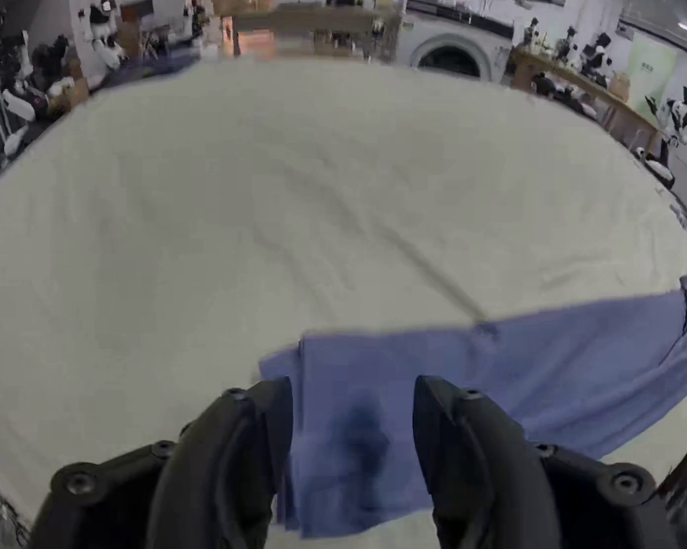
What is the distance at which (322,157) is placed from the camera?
0.32m

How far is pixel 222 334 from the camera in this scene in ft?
0.59

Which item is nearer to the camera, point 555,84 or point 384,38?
point 384,38

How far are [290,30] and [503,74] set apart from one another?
1.17 meters

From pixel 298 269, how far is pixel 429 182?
0.19 m

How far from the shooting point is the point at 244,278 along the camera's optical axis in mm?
206

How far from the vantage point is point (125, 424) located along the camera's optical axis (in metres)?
0.13

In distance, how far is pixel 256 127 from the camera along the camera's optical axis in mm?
355

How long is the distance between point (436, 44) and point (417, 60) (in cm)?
12.3

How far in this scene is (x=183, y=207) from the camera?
245mm

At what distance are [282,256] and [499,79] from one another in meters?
1.58

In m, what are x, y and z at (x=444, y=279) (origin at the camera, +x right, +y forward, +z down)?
(0.083, 0.222, 0.005)

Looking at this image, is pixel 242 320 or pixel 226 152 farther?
pixel 226 152

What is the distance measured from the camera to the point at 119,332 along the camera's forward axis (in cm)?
16.7

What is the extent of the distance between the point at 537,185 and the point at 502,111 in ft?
1.19

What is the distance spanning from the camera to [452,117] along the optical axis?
45.8 cm

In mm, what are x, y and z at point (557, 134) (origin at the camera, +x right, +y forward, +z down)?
(552, 526, -351)

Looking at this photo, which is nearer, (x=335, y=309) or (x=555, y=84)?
(x=335, y=309)

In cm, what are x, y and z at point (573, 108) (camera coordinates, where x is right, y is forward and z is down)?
(328.6, 262.7, -230.2)

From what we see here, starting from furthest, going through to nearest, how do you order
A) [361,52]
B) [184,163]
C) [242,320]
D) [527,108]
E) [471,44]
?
[361,52]
[471,44]
[527,108]
[184,163]
[242,320]

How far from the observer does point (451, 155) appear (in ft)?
1.17

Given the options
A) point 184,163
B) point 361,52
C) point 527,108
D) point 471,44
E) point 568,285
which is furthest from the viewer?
point 361,52

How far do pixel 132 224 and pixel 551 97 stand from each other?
5.39 metres
